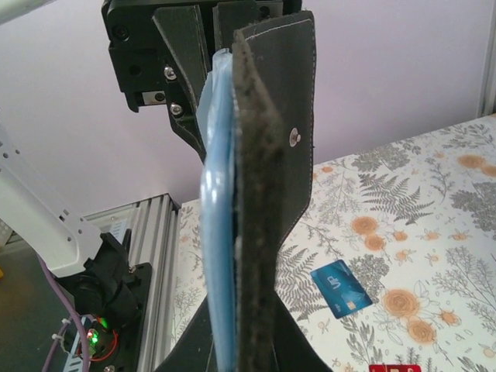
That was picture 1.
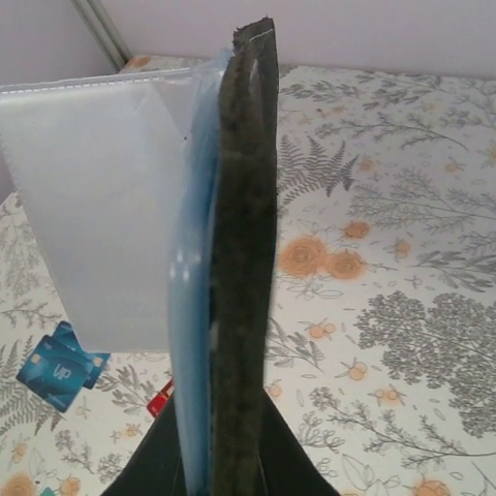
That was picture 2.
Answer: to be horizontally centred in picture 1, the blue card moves left.
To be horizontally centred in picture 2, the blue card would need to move right.
